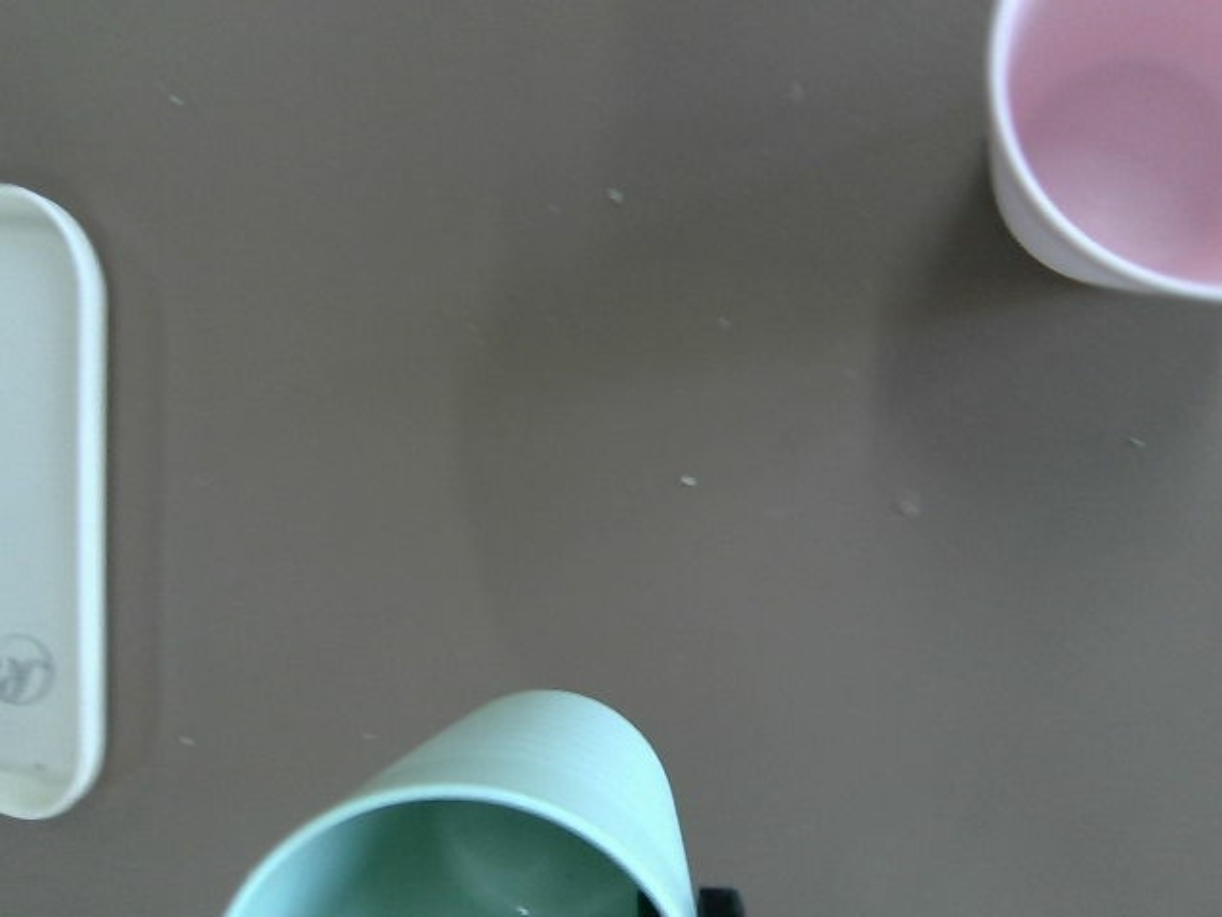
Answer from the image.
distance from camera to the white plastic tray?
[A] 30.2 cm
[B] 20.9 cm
A
